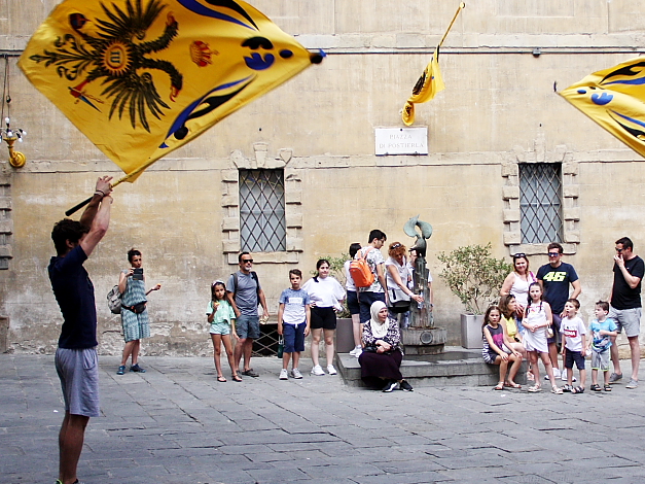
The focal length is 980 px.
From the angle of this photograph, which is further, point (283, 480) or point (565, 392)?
point (565, 392)

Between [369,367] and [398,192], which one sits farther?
[398,192]

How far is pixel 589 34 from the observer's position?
53.6 feet

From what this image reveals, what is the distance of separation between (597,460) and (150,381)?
22.6 feet

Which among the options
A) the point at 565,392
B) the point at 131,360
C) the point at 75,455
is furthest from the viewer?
the point at 131,360

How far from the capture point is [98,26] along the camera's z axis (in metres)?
7.11

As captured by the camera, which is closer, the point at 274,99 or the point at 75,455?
the point at 75,455

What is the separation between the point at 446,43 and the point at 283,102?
9.45 ft

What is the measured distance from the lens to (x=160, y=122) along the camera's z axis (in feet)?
23.7

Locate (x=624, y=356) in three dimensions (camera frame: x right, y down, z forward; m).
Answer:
(5.09, 1.93, 16.29)

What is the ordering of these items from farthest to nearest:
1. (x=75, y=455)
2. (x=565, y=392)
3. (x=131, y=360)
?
(x=131, y=360) → (x=565, y=392) → (x=75, y=455)

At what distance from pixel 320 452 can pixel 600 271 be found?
9.40m

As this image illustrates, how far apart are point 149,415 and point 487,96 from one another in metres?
8.61

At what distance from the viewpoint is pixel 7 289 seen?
15.8m

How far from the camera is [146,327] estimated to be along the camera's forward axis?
556 inches

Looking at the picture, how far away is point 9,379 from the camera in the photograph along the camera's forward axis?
1312 centimetres

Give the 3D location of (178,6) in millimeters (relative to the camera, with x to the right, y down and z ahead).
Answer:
(-1024, -1677, 7125)

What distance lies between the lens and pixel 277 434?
9.20 metres

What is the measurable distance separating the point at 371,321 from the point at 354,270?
1.22 m

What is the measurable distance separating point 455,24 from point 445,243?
3.63 meters

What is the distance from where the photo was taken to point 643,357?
1619 centimetres

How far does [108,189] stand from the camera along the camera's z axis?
6.78 m

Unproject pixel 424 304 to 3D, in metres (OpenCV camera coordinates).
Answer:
(1.42, 0.87, 13.70)
